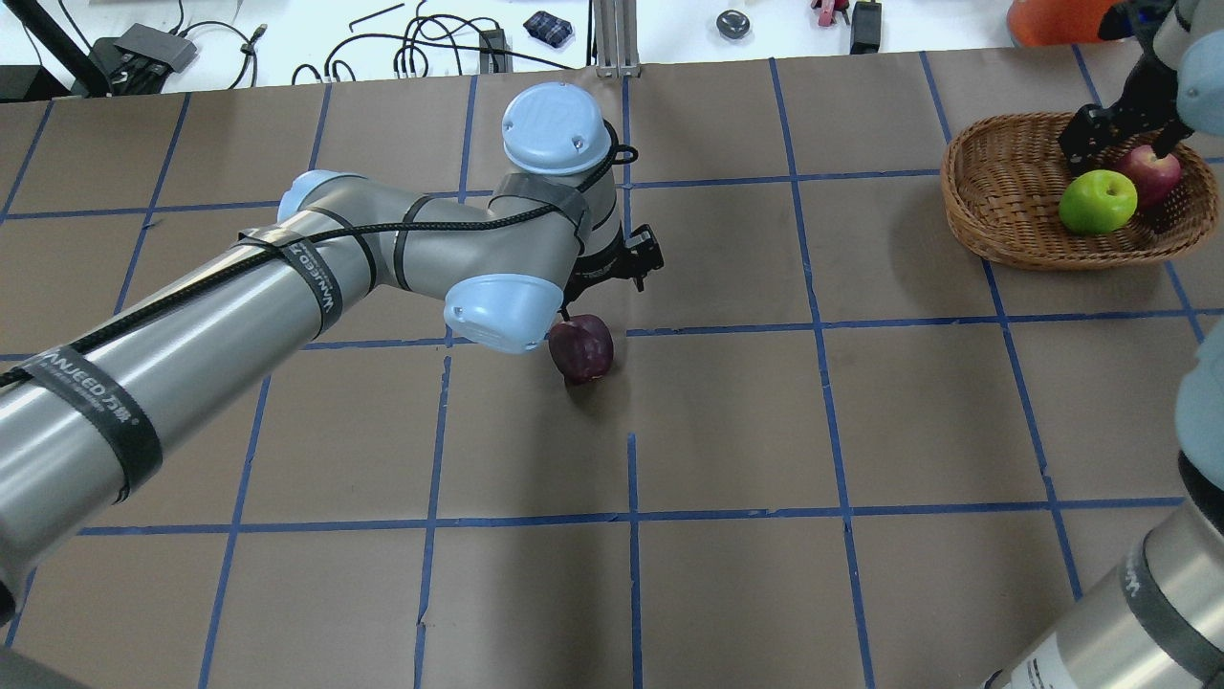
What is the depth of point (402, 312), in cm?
91.5
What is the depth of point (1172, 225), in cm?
86.9
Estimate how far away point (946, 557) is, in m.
0.747
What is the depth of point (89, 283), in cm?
96.9
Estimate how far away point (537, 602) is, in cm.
75.1
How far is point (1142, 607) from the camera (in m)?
0.332
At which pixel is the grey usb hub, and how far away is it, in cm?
(173, 53), 122.9 cm
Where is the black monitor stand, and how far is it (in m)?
(48, 32), 1.129 m
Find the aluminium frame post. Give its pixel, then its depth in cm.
(614, 21), 97.2 cm
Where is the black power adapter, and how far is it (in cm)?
(864, 33), 115.2 cm
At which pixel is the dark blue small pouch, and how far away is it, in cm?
(549, 29), 120.8 cm
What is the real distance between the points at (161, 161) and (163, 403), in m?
0.923
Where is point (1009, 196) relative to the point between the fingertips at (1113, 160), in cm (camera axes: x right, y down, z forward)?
-4.0, 1.2, 13.8
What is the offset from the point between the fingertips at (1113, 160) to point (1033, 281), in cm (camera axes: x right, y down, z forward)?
-3.2, 13.2, 9.8
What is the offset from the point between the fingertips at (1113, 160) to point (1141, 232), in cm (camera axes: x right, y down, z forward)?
11.9, 6.5, 11.0
